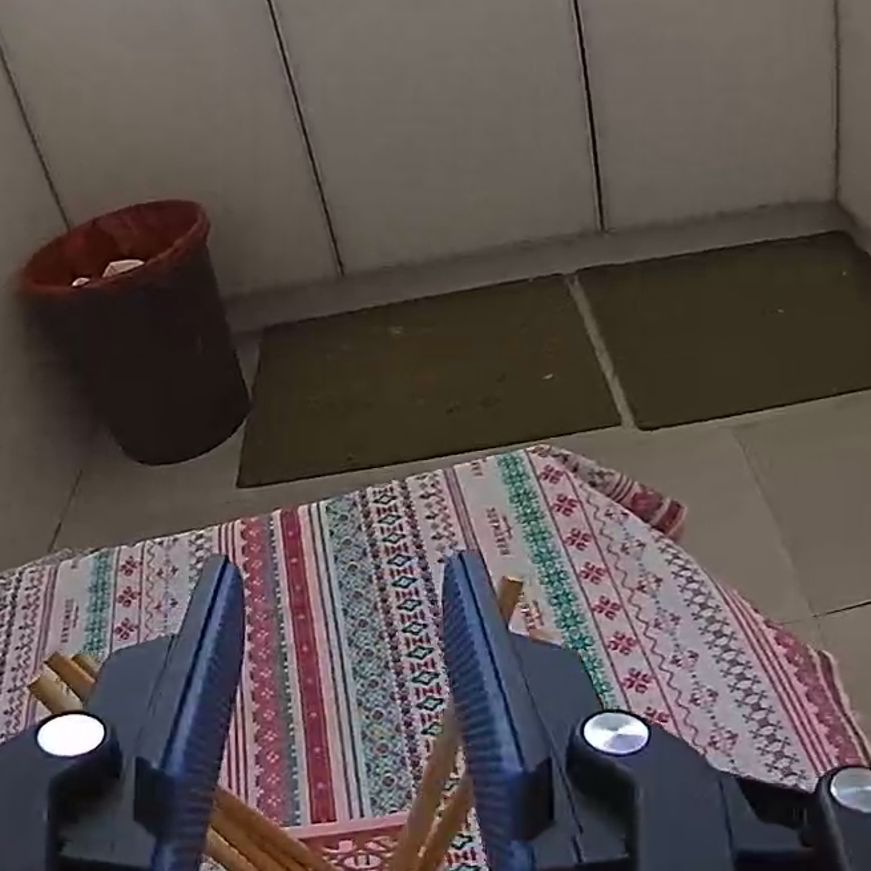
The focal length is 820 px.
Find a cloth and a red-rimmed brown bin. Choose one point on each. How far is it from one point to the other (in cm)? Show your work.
Cloth: at (326, 729), depth: about 44.7 cm
Red-rimmed brown bin: at (148, 345), depth: about 101.5 cm
Offset in the image plane: about 34.3 cm
Depth offset = 101.5 - 44.7 = 56.8 cm
Straight-line distance = sqrt(offset in the image plane^2 + depth offset^2) = sqrt(34.3^2 + 56.8^2) = 66.4 cm
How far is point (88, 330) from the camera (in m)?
1.00
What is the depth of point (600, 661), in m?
0.44
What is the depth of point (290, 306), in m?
1.31
